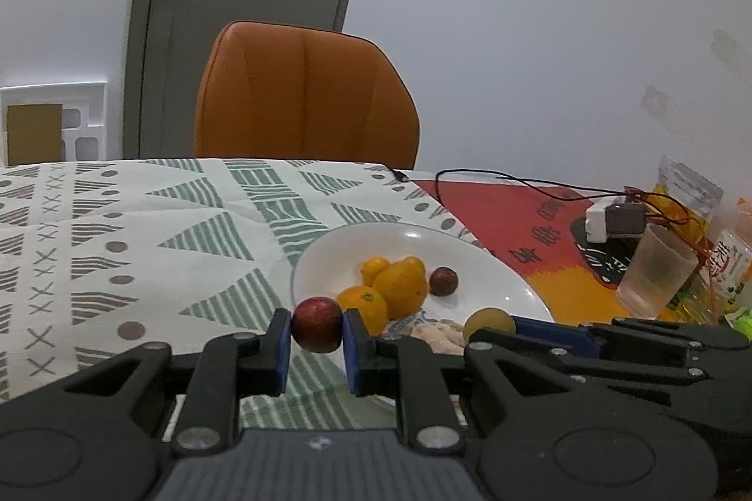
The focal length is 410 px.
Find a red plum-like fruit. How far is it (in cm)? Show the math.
Position in the image: (318, 324)
Opposite edges: (317, 296), (317, 352)
Size in the image = 352 - 296 = 56 px
Physical size: about 2.0 cm
Depth = focal length * physical size / size in the image = 410 * 2.0 / 56 = 14.6 cm
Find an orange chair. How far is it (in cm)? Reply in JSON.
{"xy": [307, 96], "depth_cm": 78.6}
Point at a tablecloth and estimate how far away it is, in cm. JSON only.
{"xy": [65, 250], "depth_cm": 28.6}
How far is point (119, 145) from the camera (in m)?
1.53
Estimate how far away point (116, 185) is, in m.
0.39
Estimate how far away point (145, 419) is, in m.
0.07
